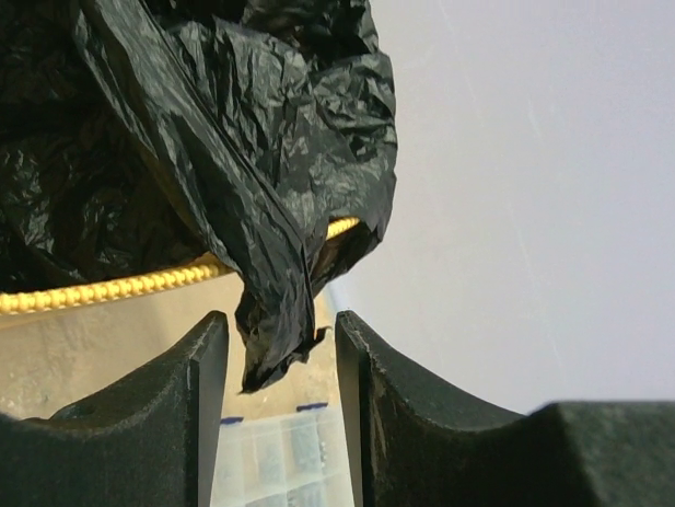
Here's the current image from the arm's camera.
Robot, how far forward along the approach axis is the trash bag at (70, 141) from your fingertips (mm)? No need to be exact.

66mm

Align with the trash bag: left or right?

Left

